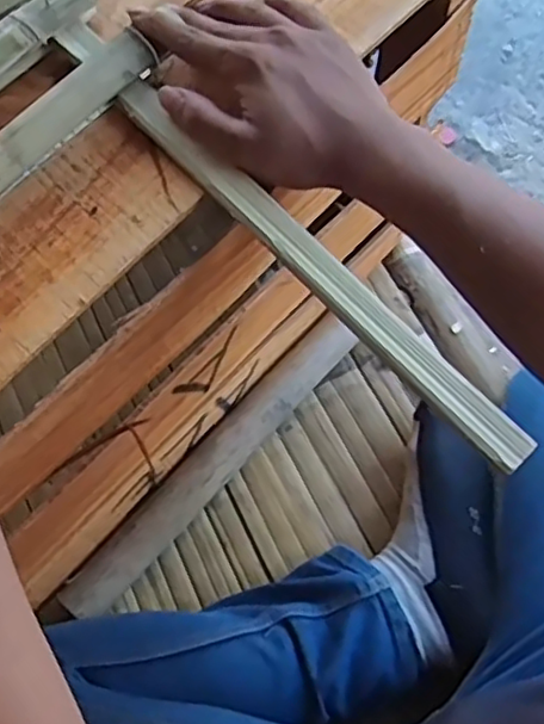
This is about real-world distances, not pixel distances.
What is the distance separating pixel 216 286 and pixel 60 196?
11.3 centimetres

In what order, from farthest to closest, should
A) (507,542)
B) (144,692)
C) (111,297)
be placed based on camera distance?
1. (111,297)
2. (507,542)
3. (144,692)

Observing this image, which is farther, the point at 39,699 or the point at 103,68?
the point at 103,68

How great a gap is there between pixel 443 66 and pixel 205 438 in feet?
1.254

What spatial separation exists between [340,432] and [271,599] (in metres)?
0.186

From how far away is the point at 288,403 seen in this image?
0.698 m

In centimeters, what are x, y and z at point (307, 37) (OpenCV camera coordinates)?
(2.0, -18.7, 40.7)

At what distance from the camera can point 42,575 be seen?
1.949 feet

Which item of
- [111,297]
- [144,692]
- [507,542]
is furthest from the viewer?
[111,297]

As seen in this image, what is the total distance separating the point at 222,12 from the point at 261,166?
116mm

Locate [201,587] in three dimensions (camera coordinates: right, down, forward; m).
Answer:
(-0.068, 0.212, 0.681)

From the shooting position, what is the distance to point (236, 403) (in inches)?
27.51

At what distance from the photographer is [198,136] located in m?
0.399

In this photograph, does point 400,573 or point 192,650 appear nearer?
point 192,650

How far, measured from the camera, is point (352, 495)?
708 millimetres

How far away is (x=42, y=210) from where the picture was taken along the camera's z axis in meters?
0.403

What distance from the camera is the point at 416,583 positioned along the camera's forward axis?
2.030 feet

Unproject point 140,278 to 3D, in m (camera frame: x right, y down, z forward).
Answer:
(-0.148, -0.094, 0.789)

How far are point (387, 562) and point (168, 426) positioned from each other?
0.746ft

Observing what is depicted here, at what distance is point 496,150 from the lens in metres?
1.567

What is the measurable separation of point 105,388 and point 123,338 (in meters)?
0.045

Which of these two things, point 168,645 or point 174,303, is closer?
point 174,303

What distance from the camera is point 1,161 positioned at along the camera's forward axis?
0.390 meters
